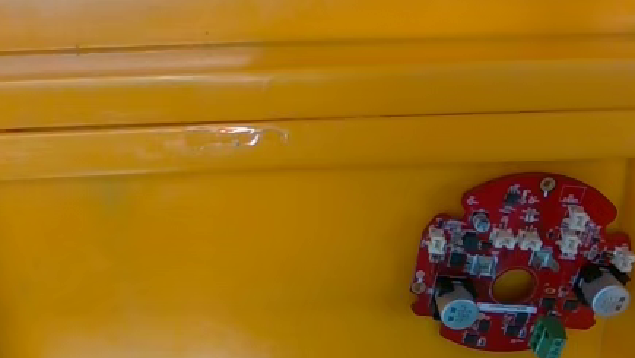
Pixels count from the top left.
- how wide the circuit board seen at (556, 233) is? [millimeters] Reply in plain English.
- Roughly 83 mm.
